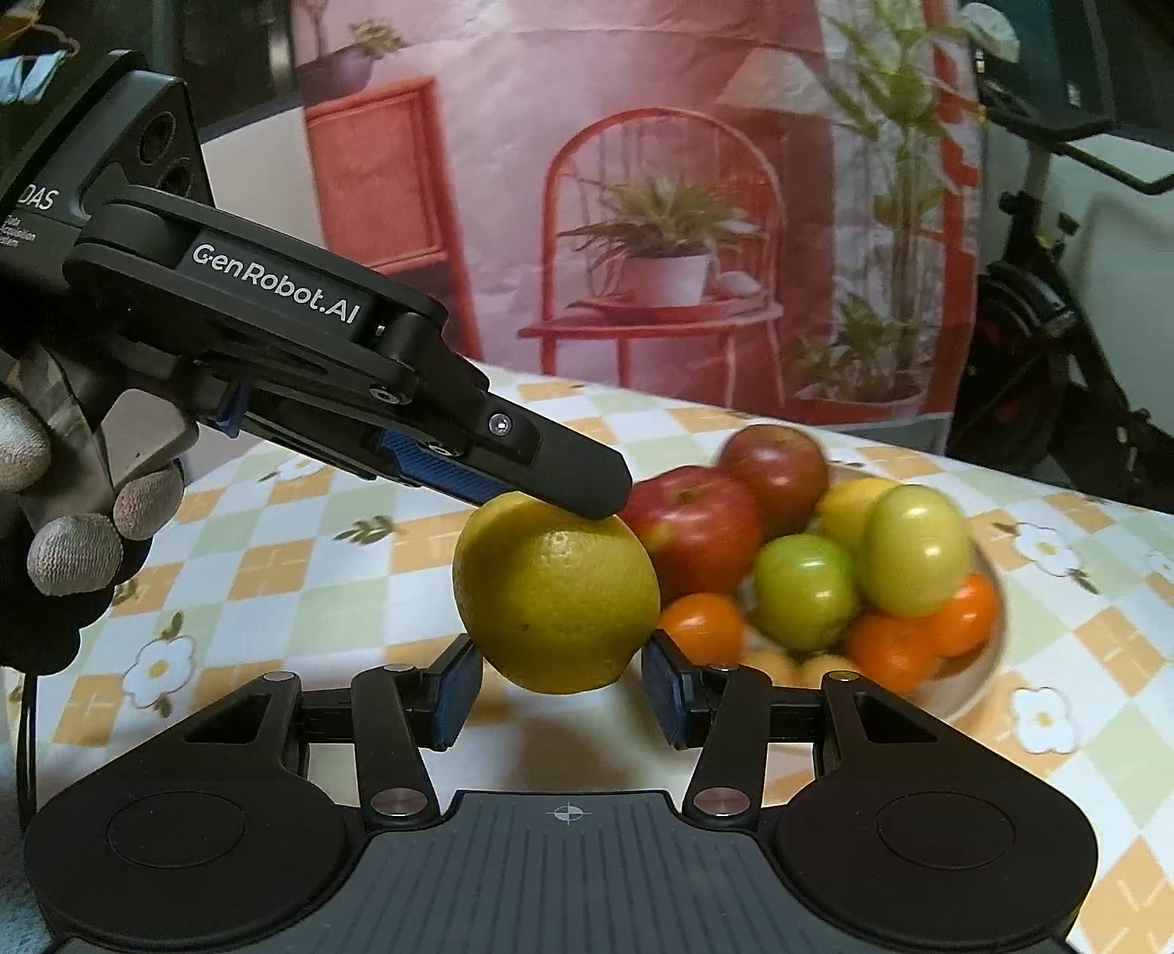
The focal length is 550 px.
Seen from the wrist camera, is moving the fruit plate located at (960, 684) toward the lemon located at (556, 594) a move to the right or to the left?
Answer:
Left
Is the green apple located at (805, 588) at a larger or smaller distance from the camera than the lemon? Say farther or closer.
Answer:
Farther
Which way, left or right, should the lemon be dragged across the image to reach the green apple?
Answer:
Right
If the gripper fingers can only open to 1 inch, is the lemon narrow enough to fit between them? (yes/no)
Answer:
No
